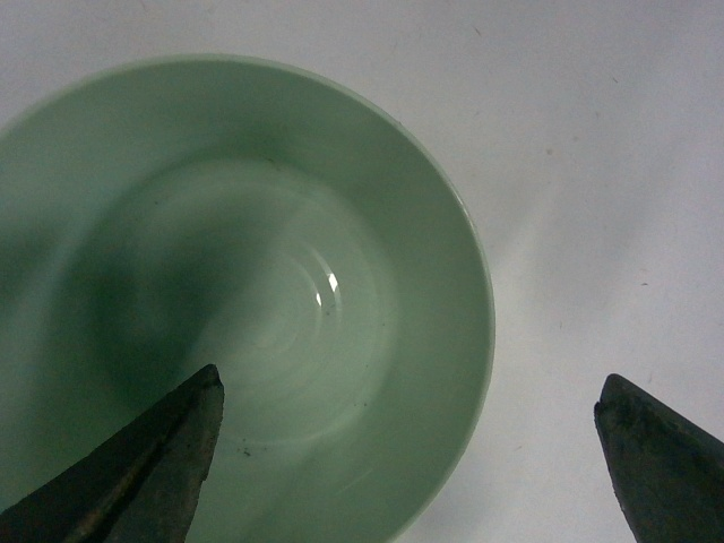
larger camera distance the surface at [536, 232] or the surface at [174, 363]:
The surface at [536, 232]
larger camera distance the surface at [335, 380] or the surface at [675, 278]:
The surface at [675, 278]
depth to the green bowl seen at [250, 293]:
0.142 m
